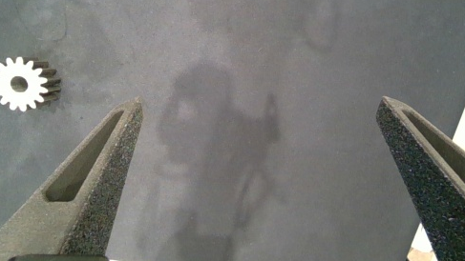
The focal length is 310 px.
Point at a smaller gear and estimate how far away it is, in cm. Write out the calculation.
Location: (27, 84)
Opposite edges: (25, 58), (25, 110)
Size in the image = 110 - 58 = 52 px
Actual size ≈ 4.9 cm
Distance = focal length · actual size / size in the image = 310 · 4.9 / 52 = 29.2 cm
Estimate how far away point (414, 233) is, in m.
0.395
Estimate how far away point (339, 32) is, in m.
0.338
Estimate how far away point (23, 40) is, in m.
0.308
